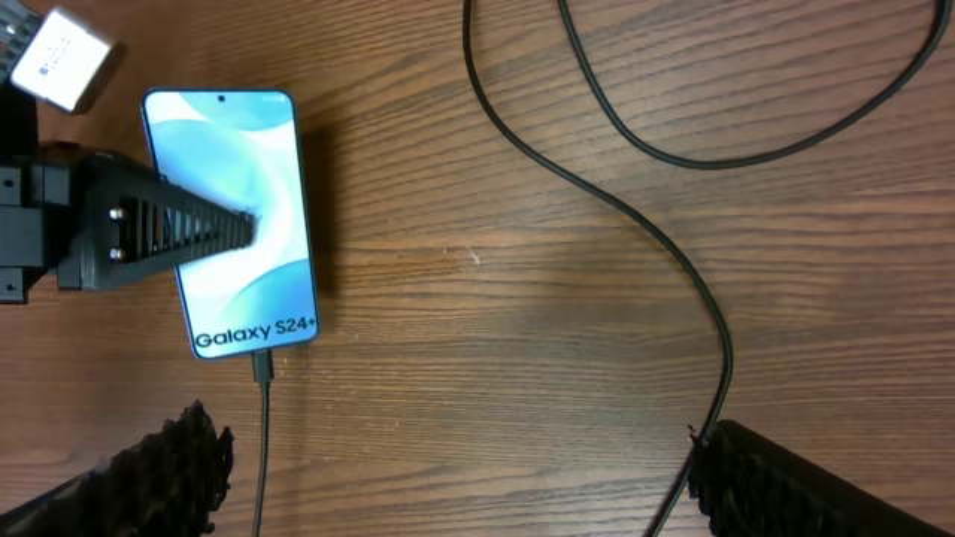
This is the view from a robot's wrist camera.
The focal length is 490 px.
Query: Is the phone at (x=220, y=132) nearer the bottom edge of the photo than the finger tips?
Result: no
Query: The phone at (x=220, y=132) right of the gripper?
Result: no
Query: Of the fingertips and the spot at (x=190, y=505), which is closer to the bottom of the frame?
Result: the spot at (x=190, y=505)
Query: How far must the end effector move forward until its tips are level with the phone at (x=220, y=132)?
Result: around 20 centimeters
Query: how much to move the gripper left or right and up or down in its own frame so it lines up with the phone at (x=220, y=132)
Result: 14 centimeters left and 3 centimeters up
